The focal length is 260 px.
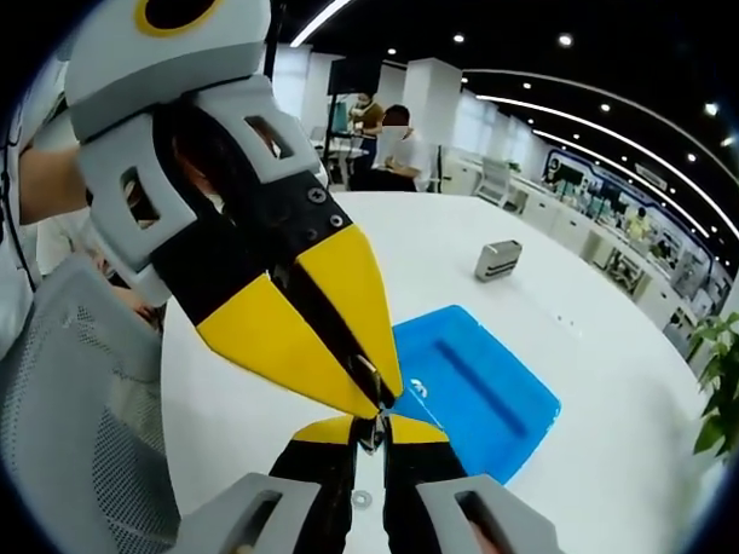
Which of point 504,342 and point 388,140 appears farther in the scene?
point 388,140

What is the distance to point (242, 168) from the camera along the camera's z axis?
0.07 metres

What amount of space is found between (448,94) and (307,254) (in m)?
4.11

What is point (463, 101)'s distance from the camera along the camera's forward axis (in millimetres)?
3774

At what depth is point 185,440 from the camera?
0.481 ft

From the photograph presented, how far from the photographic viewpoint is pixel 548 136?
165.63 inches

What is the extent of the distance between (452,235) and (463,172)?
2658 millimetres

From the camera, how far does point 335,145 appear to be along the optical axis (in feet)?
6.60

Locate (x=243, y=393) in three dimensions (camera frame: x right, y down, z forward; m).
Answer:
(-0.121, 0.110, 0.205)

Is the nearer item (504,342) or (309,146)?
(309,146)

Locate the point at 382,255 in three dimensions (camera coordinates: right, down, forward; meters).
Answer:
(0.024, -0.038, 0.464)

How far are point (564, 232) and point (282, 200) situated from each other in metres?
2.64

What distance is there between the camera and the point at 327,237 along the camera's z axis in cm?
7.0

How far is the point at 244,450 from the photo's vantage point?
6.25 inches

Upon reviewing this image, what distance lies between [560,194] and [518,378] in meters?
5.11

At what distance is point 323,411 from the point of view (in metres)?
0.21

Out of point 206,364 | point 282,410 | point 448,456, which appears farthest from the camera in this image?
point 206,364
